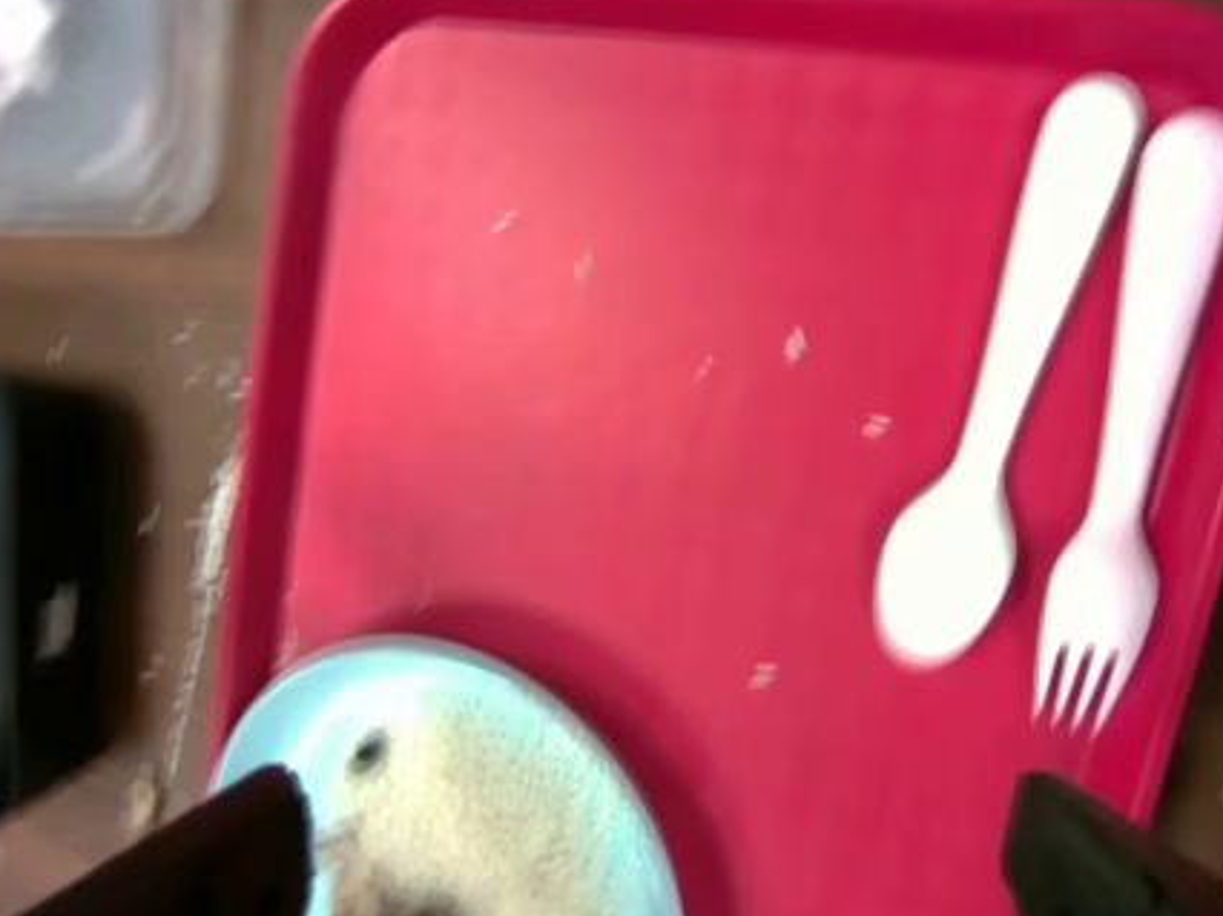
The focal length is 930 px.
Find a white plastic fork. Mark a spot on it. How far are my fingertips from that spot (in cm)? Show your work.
Where the fingertips would meet: pixel (655, 813), depth ~ 9.5 cm
White plastic fork: pixel (1103, 578), depth ~ 24.2 cm
Forward = object depth - fingertip depth = 24.2 - 9.5 = 14.7 cm
Right of the fingertips ~ 11.7 cm
Down from the fingertips ~ -0.7 cm
Straight-line distance = sqrt(forward**2 + right**2 + down**2) = sqrt(14.7**2 + 11.7**2 + (-0.7)**2) = 18.8 cm
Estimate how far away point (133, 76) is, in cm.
34.2
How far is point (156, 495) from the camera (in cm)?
36.2
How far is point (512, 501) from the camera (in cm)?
30.7
